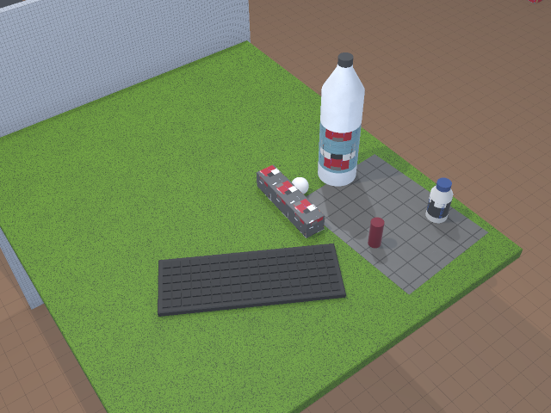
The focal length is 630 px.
Input: Please tell me the depth of the cylinder at column 375, row 232 as seen from the camera. Reply in plain English.
Output: The camera's distance to the cylinder at column 375, row 232 comes out to 1.27 m.
Input: i need the depth for the keyboard at column 249, row 280
Reply in plain English.
Output: From where the picture was taken, the keyboard at column 249, row 280 is about 1.23 m away.
Input: How far off is the box at column 290, row 201 from the bottle at column 440, row 200? Reply in plain English.
Output: The direct distance between the bottle at column 440, row 200 and the box at column 290, row 201 works out to 0.31 m.
Input: Please identify which of the point at column 153, row 407 and the box at column 290, row 201 is nearest the camera. Reply in plain English.
Output: Of the point at column 153, row 407 and the box at column 290, row 201, the one in front from the camera's view is the point at column 153, row 407.
